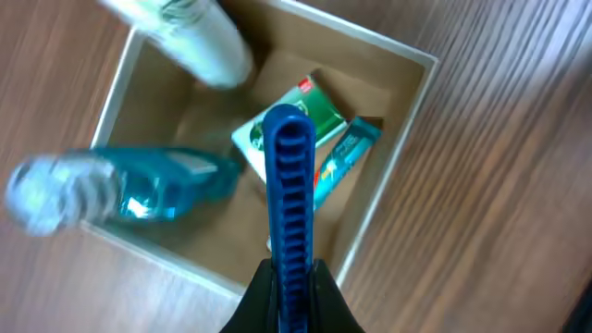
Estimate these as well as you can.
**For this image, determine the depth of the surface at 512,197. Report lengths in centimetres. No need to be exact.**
About 27 centimetres.

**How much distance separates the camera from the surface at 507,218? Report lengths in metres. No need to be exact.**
0.27 metres or so.

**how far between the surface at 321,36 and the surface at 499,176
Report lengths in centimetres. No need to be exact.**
Approximately 21 centimetres.

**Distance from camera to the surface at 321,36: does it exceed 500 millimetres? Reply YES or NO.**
NO

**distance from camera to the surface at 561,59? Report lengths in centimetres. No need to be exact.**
Roughly 26 centimetres.

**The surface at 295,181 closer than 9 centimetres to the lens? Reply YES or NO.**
YES

